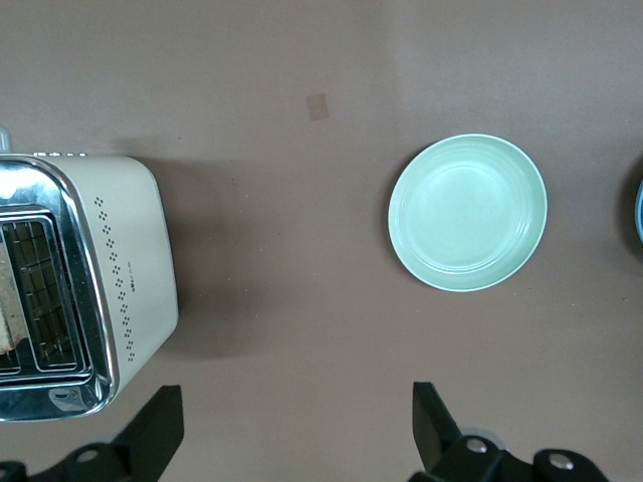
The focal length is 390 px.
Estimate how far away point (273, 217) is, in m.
0.51
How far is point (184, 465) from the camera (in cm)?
59.3
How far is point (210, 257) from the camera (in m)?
0.52
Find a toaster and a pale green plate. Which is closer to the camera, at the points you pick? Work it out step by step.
Toaster: pixel (87, 290), depth ≈ 33.8 cm
Pale green plate: pixel (467, 210), depth ≈ 49.8 cm
Compare the depths: 33.8 < 49.8
Answer: toaster
